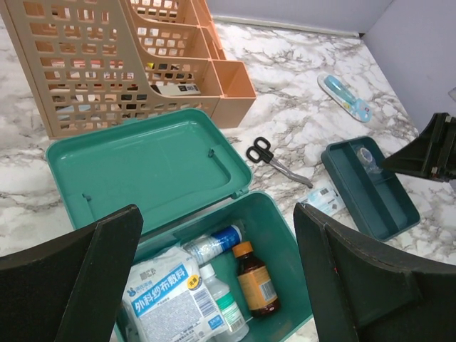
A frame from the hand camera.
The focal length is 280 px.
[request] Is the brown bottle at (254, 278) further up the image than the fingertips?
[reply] No.
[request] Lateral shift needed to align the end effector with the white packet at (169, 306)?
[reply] From here, 6 centimeters left.
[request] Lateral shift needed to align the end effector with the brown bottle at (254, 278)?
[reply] From here, 4 centimeters right.
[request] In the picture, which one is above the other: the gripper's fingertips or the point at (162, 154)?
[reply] The point at (162, 154) appears above the gripper's fingertips in the picture.
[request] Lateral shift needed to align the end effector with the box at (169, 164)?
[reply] From here, 7 centimeters left.
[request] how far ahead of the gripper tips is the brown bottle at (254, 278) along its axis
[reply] 5 centimeters.
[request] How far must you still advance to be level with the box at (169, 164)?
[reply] Around 17 centimeters forward.
